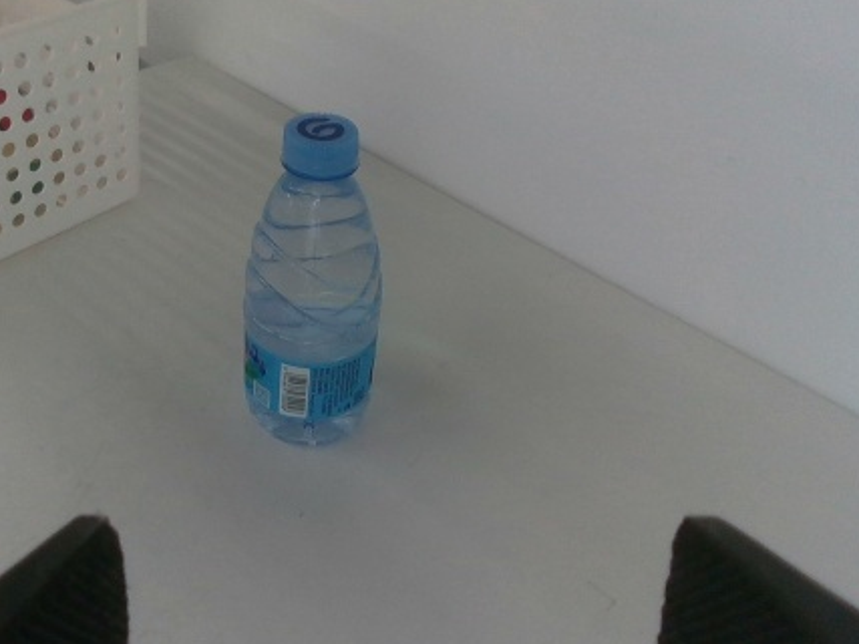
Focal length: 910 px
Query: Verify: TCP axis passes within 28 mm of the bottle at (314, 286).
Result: No
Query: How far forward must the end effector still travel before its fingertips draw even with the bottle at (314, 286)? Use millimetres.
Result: 281
